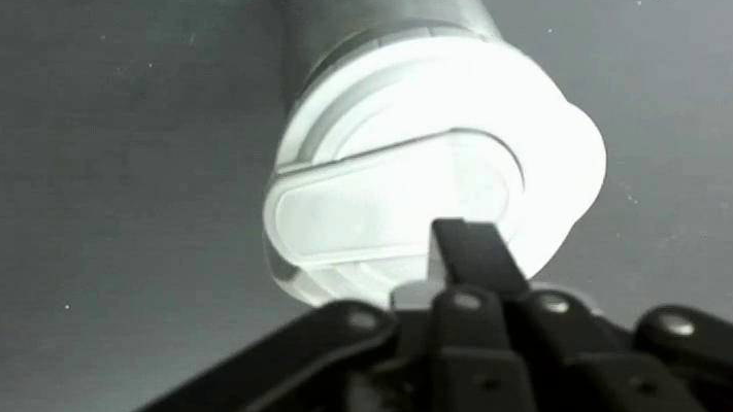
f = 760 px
camera to the surface at column 334, row 248 distance pls
[inches] Number only.
Answer: 7.7
camera to the surface at column 358, row 98 distance pls
[inches] Number only.
Answer: 7.4
camera to the surface at column 176, row 363 distance pls
[inches] Number only.
Answer: 21.2
camera to the surface at column 700, row 182 distance pls
[inches] Number only.
Answer: 19.6
